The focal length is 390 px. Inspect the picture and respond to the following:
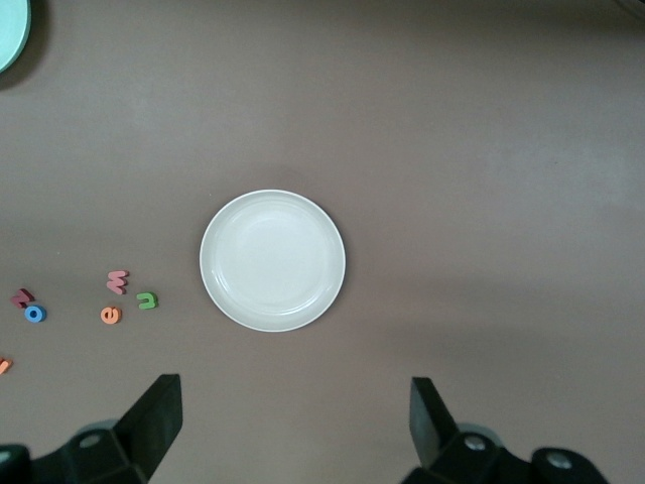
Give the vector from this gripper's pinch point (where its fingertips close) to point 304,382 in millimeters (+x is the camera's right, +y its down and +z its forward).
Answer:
(-20, 150, 422)

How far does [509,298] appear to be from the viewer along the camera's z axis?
0.563 metres

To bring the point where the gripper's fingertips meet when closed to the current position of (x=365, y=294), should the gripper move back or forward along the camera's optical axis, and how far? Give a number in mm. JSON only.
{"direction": "forward", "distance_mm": 401}

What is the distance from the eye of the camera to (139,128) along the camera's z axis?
53.2 cm

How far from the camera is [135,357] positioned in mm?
584

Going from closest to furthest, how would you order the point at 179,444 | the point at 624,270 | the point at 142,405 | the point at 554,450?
the point at 554,450 < the point at 142,405 < the point at 624,270 < the point at 179,444

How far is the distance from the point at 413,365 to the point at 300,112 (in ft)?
1.307

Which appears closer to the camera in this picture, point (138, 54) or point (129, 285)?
point (138, 54)

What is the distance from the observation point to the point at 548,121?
1.723 ft

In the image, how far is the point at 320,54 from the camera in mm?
515

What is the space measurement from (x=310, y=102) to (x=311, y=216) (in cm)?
15.3

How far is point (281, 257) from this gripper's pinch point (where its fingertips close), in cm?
39.3

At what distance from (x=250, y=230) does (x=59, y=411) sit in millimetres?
419

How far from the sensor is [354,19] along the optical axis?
20.02 inches

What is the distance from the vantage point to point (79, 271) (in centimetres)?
56.4

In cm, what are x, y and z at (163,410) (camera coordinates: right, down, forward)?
(-5.6, 5.8, 13.3)

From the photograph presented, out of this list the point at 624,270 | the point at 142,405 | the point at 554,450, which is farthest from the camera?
the point at 624,270

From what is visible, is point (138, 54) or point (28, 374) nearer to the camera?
point (138, 54)

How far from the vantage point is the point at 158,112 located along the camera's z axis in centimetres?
52.9

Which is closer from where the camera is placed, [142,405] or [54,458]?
[54,458]

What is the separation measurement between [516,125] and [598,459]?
20.60 inches

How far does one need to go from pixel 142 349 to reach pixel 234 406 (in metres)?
0.163

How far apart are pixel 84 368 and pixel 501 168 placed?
2.225 ft

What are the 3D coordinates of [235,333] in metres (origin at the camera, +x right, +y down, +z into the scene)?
(-0.133, 0.132, 0.576)

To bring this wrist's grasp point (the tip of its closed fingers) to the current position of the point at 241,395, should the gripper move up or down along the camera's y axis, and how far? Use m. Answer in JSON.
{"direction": "down", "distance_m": 0.172}

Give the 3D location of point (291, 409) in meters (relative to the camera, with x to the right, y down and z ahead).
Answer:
(-0.051, 0.254, 0.593)

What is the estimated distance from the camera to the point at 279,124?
20.85 inches
